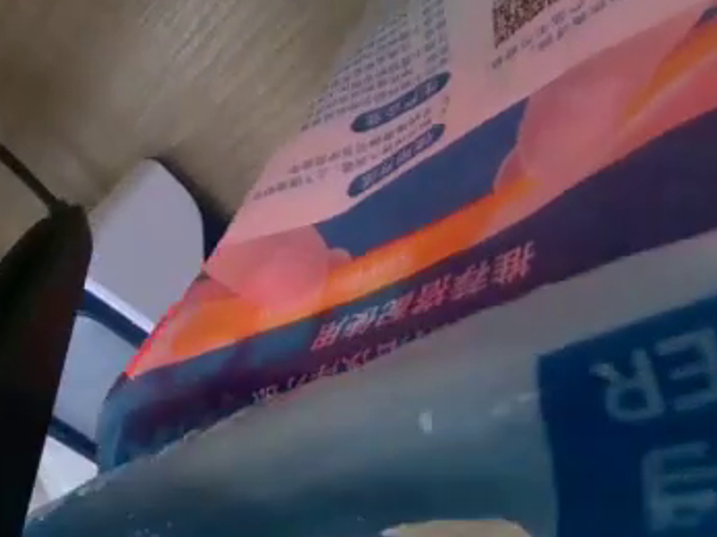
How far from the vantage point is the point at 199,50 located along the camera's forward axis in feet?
0.723

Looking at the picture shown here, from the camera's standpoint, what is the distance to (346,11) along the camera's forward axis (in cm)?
20.2

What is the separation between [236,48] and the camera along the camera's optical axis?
8.53 inches

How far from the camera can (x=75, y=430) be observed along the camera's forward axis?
24.1 cm

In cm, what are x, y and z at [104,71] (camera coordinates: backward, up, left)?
(-23.4, 7.1, 9.1)

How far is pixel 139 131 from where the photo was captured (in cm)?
24.3

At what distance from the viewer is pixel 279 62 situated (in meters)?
0.215

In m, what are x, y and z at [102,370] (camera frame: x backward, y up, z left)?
(-0.215, -0.033, 0.084)

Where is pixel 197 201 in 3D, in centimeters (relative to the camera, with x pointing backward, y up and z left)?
(-25.1, 2.6, 6.1)

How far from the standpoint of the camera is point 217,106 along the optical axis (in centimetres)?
22.9

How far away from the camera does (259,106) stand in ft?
0.740

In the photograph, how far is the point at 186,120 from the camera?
0.773 feet
